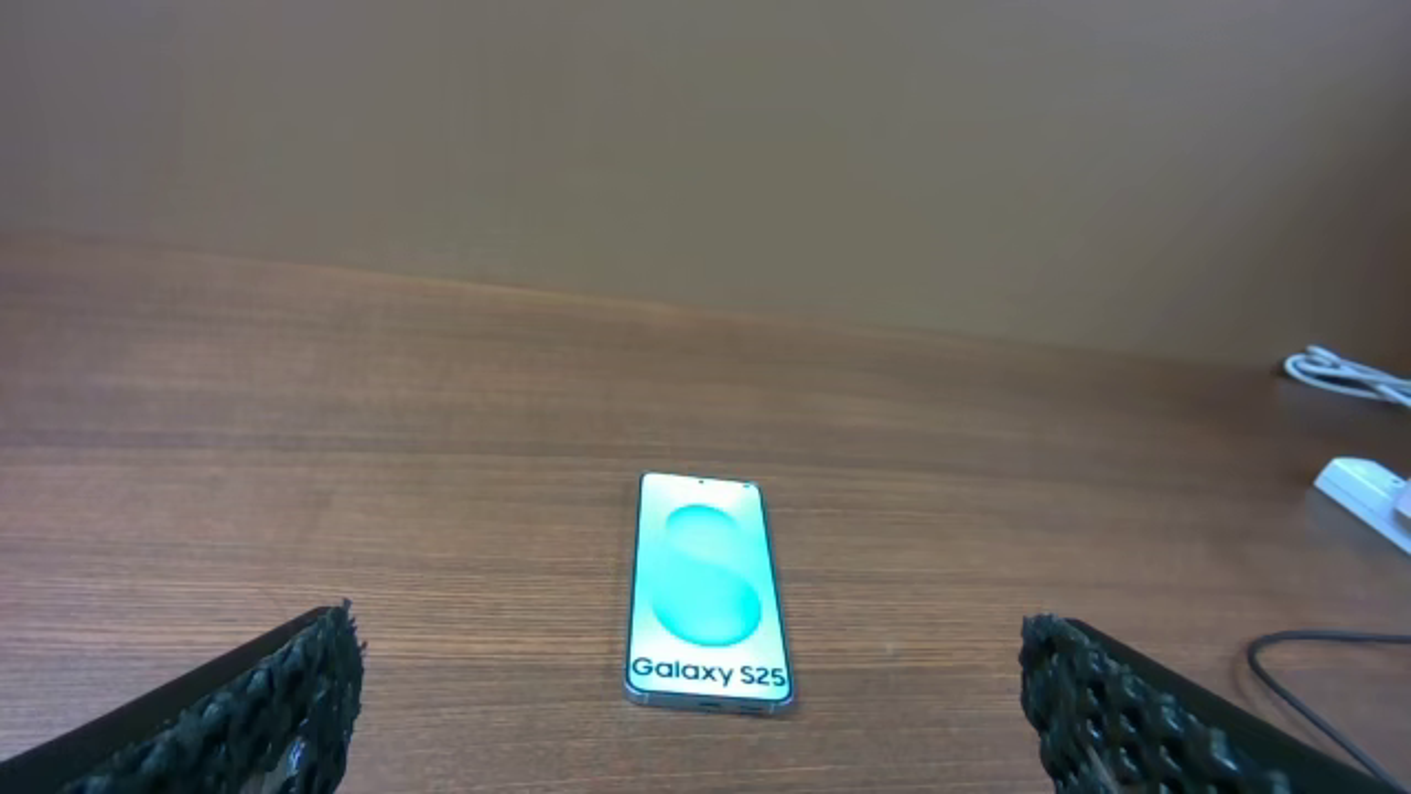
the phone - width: 6.9 centimetres
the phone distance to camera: 30.7 centimetres
